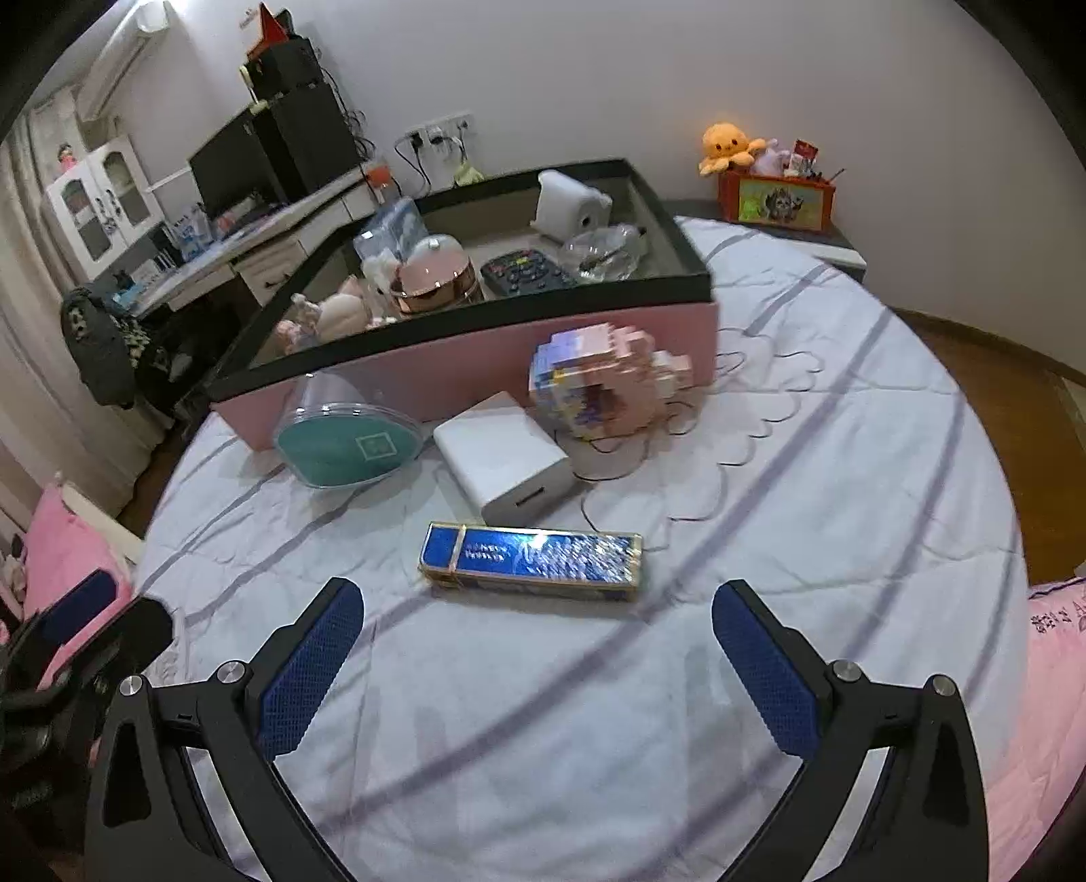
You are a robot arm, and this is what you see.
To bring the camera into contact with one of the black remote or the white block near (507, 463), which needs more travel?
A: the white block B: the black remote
B
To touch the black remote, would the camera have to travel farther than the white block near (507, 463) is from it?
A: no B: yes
B
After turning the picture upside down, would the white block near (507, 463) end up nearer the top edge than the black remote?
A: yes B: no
A
